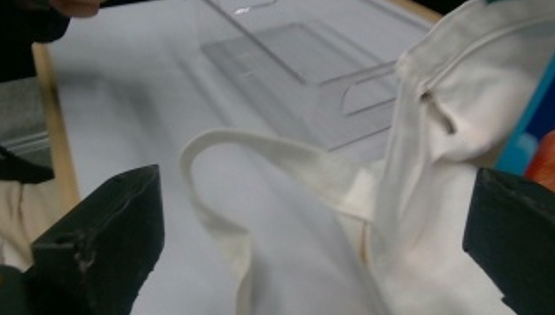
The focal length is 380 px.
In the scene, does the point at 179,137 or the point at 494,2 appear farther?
the point at 179,137

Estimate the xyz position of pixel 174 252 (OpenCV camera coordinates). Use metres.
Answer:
(-0.073, 0.067, 0.265)

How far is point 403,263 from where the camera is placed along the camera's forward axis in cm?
19.8

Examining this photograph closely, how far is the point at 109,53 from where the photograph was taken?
0.486 metres

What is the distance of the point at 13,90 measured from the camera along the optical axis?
1552 millimetres

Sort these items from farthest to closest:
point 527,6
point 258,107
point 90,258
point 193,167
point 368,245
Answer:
point 258,107, point 193,167, point 527,6, point 368,245, point 90,258

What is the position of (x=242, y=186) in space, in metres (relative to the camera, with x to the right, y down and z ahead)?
(-0.029, 0.024, 0.314)

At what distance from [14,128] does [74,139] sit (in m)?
1.257

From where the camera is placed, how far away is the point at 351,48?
50.1cm

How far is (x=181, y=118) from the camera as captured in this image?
1.261ft

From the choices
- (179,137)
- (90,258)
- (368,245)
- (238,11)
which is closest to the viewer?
(90,258)

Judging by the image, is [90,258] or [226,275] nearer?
[90,258]

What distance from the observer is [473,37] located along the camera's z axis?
25.6cm

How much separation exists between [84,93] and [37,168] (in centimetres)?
11.0

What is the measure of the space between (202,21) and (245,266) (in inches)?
13.16

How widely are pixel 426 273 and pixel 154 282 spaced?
0.550 ft

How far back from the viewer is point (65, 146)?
1.173 feet

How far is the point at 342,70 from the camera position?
0.457m

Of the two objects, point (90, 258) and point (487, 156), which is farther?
point (487, 156)

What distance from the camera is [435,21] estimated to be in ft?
1.985

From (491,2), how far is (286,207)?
19.5cm

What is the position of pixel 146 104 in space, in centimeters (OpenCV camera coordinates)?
(-13.9, -5.6, 40.4)
